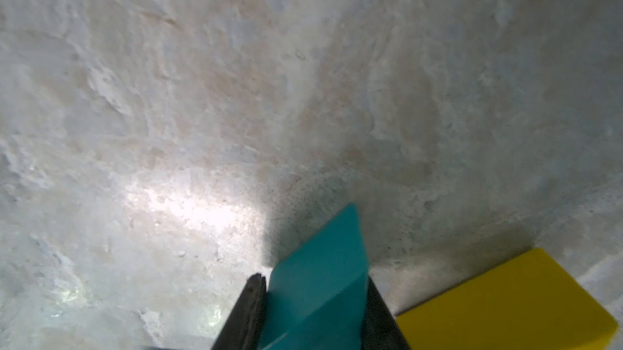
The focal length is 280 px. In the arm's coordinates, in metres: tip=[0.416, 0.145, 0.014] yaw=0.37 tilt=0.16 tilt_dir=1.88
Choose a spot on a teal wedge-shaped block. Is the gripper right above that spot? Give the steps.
Teal wedge-shaped block: pixel (310, 341)
Where the gripper would land: (306, 311)
Offset right in the image ≈ 0.001 m
Offset up in the image ≈ 0.007 m (measured parallel to the ground, though from here the point appears below the landing spot)
Image right, in the arm's axes = (cos(yaw), sin(yaw)) = (cos(0.37), sin(0.37)) = (0.932, 0.362)
Image up, in the arm's axes = (-sin(yaw), cos(yaw)) = (-0.362, 0.932)
Move = offset right × image right + offset up × image up = 0.001 × (0.932, 0.362) + 0.007 × (-0.362, 0.932) = (-0.002, 0.007) m
Target = tip + move = (0.416, 0.145) + (-0.002, 0.007) = (0.414, 0.152) m
Distance to move = √((-0.002)² + 0.007²) = 0.007 m
Lined up (within 0.02 m)? 0.007 < 0.02, so yes
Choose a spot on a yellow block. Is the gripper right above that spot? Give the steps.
Yellow block: pixel (509, 337)
Where the gripper would land: (306, 311)
Offset right in the image ≈ 0.059 m
Offset up in the image ≈ 0.004 m
Image right, in the arm's axes = (cos(yaw), sin(yaw)) = (cos(0.37), sin(0.37)) = (0.932, 0.362)
Image up, in the arm's axes = (-sin(yaw), cos(yaw)) = (-0.362, 0.932)
Move = offset right × image right + offset up × image up = 0.059 × (0.932, 0.362) + 0.004 × (-0.362, 0.932) = (0.054, 0.025) m
Target = tip + move = (0.416, 0.145) + (0.054, 0.025) = (0.470, 0.170) m
Distance to move = √(0.054² + 0.025²) = 0.060 m
Lined up (within 0.02 m)? 0.060 ≥ 0.02, so no
